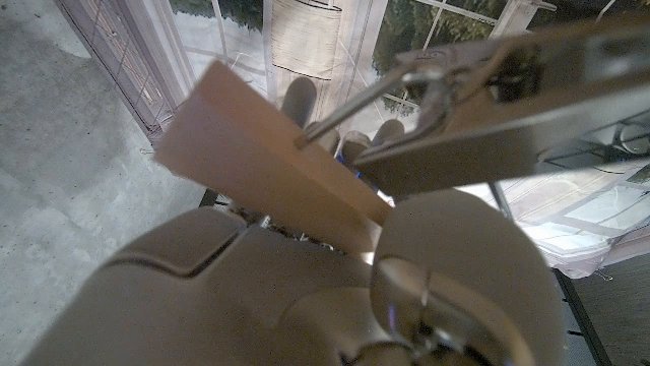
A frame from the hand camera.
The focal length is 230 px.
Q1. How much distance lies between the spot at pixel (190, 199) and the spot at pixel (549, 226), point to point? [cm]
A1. 151.1 centimeters

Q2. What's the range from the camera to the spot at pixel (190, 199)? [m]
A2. 1.269 meters

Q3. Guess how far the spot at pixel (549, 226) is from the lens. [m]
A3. 0.574 meters

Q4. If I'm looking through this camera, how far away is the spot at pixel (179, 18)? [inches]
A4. 15.9 inches

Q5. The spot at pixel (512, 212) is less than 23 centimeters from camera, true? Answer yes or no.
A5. no

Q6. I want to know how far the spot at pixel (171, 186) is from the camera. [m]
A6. 1.053 meters

